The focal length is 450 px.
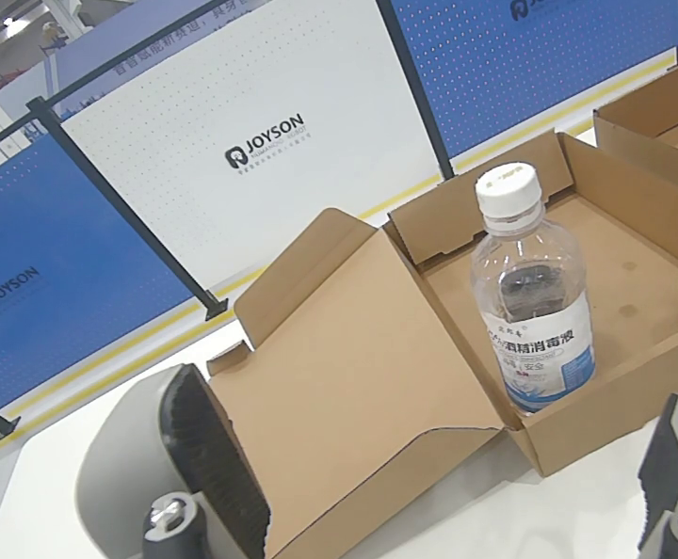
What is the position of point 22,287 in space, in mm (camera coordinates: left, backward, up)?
(1585, -2587, -52)

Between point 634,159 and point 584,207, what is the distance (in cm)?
6.5

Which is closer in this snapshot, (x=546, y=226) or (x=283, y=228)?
(x=546, y=226)

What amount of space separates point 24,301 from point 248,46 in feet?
5.564

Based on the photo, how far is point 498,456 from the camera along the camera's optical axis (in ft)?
0.973

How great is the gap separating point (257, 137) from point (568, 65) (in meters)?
1.625

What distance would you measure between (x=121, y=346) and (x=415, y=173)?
192.8 cm

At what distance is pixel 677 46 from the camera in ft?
7.736

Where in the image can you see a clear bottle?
(530,308)

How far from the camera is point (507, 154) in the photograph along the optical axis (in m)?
0.488

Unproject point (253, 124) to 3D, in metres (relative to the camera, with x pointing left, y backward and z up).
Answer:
(0.382, -2.377, 0.708)

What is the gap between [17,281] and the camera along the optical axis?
8.421 ft

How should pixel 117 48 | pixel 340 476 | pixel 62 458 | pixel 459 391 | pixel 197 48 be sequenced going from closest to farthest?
pixel 459 391 < pixel 340 476 < pixel 62 458 < pixel 197 48 < pixel 117 48

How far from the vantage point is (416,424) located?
29.0 centimetres

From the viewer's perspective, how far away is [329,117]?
7.856 feet

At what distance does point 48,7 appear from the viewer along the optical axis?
3.475 m

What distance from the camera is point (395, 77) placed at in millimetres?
2341

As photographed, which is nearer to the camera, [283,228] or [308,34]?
[308,34]
